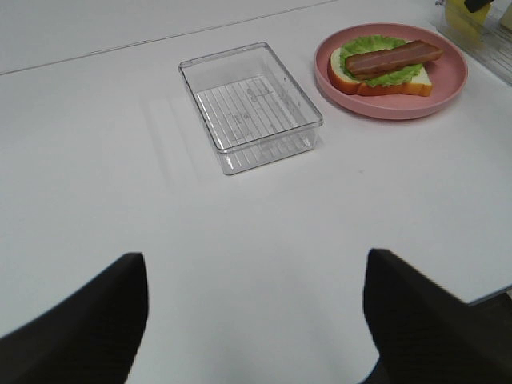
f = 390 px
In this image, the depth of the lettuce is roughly 0.596 meters.
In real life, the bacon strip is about 0.134 meters long.
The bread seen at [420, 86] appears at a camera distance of 0.540 meters.
